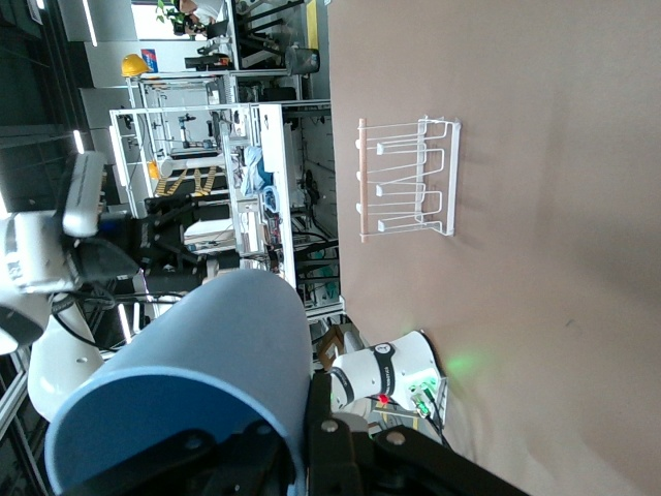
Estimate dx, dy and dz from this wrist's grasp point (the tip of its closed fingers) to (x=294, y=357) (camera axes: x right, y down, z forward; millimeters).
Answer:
(-3, -21, -20)

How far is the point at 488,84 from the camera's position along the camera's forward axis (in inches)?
26.94

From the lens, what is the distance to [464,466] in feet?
0.319

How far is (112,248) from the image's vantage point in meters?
0.391

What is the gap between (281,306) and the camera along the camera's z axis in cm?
16.2

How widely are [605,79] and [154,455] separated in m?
0.603

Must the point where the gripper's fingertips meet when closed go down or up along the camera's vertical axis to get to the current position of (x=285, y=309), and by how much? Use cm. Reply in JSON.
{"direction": "up", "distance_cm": 3.5}

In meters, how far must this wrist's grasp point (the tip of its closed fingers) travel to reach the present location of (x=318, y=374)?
0.013

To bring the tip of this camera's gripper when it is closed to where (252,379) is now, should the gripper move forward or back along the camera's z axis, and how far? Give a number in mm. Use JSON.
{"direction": "back", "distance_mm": 49}

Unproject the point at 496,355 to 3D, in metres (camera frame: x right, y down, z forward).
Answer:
(0.318, 0.207, 0.776)

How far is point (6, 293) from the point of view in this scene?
0.368 m

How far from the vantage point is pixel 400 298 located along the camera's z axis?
1168 mm

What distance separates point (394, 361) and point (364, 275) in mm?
501

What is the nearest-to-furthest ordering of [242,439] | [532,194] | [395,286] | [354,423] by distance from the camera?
1. [242,439]
2. [354,423]
3. [532,194]
4. [395,286]

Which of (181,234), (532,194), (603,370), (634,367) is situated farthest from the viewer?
(532,194)

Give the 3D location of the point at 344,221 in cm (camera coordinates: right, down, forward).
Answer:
(4.4, -10.8, 154.7)

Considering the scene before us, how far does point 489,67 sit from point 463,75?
7.0cm

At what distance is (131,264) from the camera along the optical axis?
40.1 cm

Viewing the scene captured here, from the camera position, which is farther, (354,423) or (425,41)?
(425,41)

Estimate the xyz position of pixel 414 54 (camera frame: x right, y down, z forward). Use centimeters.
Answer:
(18.2, -43.6, 88.8)

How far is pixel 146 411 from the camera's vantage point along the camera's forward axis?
15.9 centimetres

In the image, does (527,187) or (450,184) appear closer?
(527,187)

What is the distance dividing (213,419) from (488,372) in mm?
750

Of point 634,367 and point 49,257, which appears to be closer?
point 49,257

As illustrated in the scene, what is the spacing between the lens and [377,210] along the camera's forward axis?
42.74 inches

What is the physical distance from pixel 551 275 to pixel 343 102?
0.969 m

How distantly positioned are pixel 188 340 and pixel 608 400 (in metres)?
0.633
